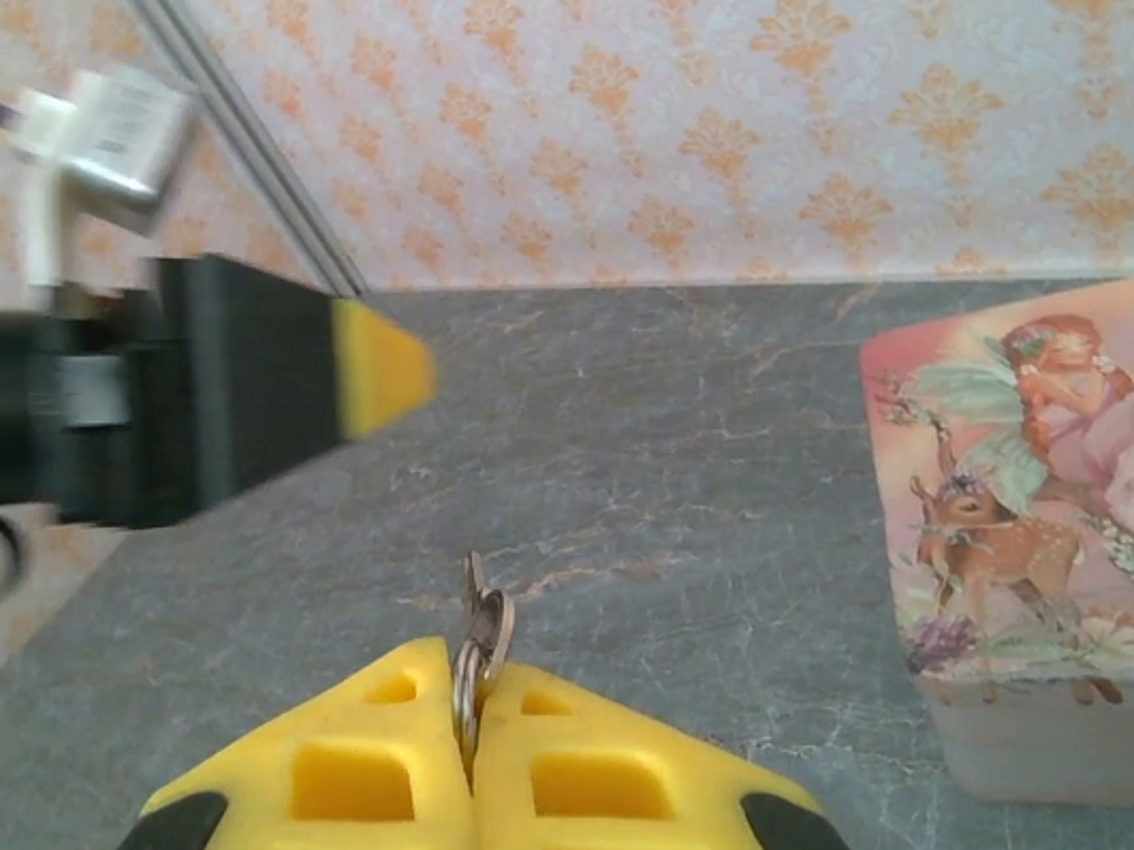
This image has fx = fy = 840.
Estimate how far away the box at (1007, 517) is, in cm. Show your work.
Physical size ≈ 19.4 cm
Edges: (1007, 306), (1007, 799)
Apparent size = 799 − 306 = 493 px
Distance = focal length × physical size ÷ apparent size = 840 × 19.4 ÷ 493 = 33.1 cm
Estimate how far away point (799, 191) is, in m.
0.56
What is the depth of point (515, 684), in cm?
8.4
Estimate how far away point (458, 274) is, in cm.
85.5
